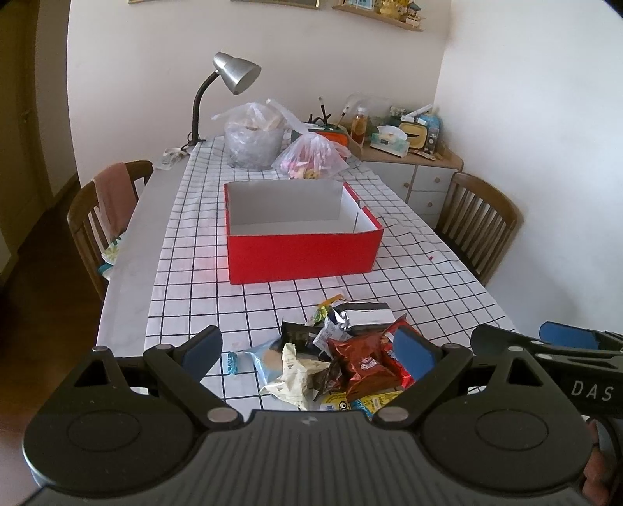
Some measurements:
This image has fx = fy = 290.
**how about the snacks at [342, 358], is it farther than 80 centimetres from the camera**
no

**Can the camera see the cluttered cabinet right now?**
yes

**is there a checked tablecloth here**
yes

